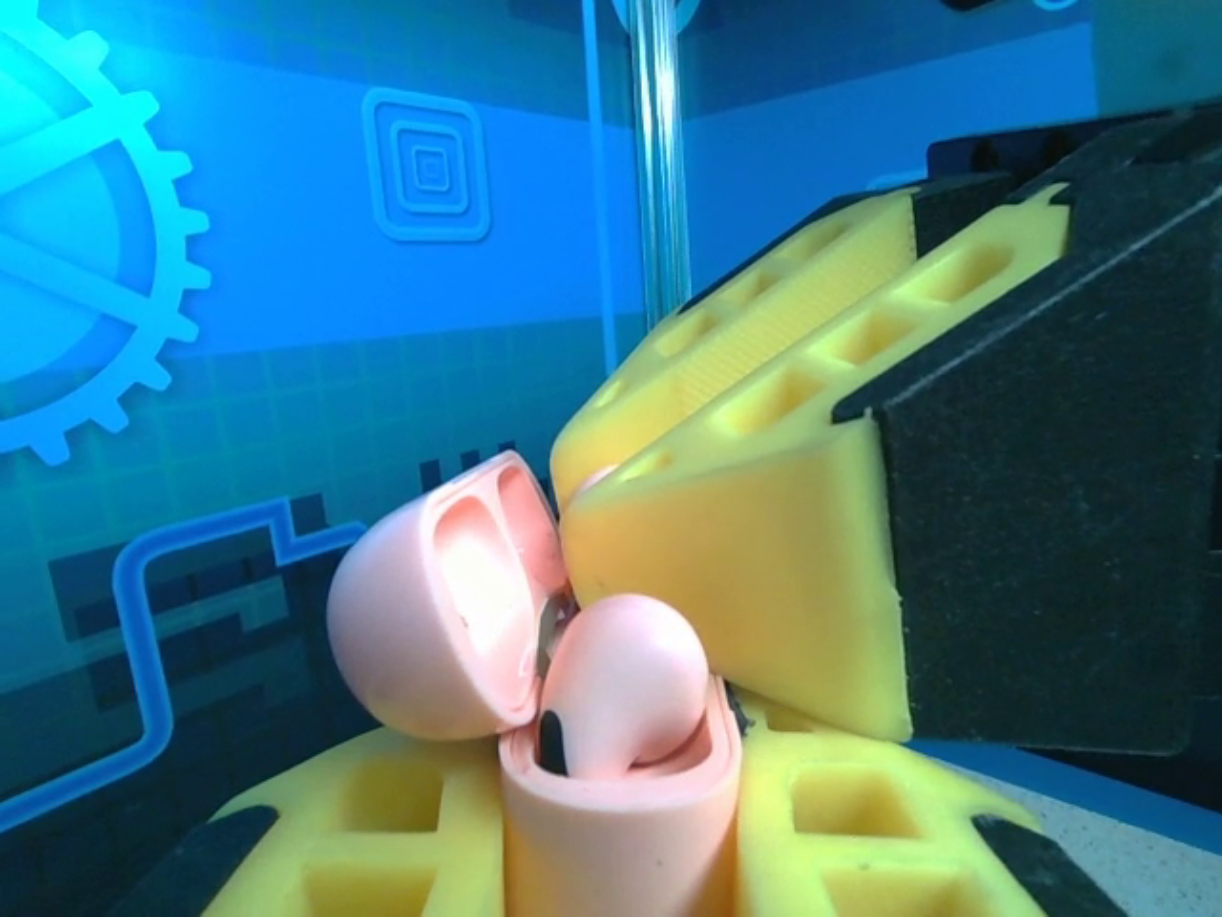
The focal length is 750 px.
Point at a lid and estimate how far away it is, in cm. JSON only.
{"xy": [430, 619], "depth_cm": 6.5}
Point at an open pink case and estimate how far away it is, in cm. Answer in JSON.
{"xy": [615, 831], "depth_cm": 6.0}
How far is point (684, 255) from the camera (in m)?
0.801
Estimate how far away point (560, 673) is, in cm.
6.9
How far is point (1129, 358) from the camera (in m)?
0.061
